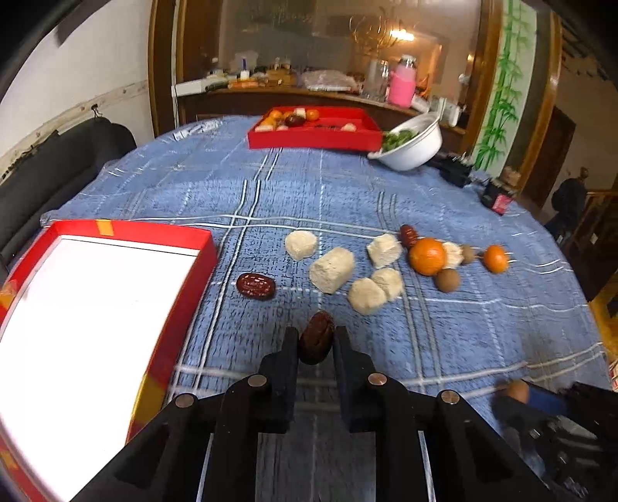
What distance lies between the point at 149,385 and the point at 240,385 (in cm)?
6.7

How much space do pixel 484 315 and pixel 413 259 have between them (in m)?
0.088

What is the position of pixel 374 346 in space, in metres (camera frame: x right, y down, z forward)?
(0.043, 0.049, 0.152)

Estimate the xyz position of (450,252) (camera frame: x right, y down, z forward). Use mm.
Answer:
(138, -21, 206)

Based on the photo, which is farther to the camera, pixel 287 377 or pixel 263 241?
pixel 263 241

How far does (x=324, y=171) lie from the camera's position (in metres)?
0.328

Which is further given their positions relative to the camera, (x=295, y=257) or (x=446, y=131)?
(x=446, y=131)

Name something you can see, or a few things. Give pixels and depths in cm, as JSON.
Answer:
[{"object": "red tray", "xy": [317, 138], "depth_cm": 36.1}, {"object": "open red box", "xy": [169, 236], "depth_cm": 17.7}, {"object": "dark red date", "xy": [317, 337], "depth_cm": 11.9}, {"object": "white bowl", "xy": [415, 145], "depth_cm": 28.9}, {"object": "wooden cabinet", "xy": [309, 98], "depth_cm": 62.4}]

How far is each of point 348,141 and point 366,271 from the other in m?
0.280

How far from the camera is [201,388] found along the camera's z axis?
0.397 feet

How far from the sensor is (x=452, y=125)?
53.9cm

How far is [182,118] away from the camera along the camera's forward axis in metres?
0.845

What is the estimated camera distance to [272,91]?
63.8 centimetres

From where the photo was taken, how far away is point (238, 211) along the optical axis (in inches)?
9.59

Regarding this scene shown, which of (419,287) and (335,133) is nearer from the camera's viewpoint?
(419,287)

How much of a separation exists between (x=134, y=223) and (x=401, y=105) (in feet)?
2.530

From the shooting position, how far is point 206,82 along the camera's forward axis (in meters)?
0.655

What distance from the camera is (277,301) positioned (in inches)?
6.71
